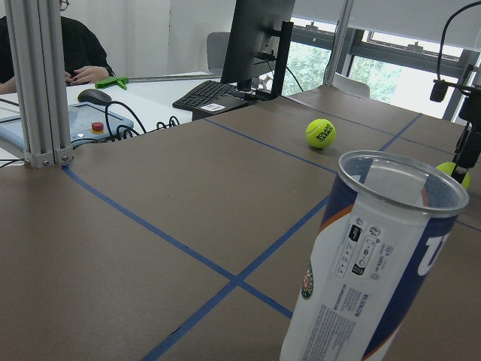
- If someone said the monitor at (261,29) is nearer the camera than the ball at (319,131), would they be right or wrong?
- wrong
- Which half of a mirrored copy of this photo contains the ball, right or left?
- left
- Would a small pan to the left move the ball closer to the edge of the picture?
- yes
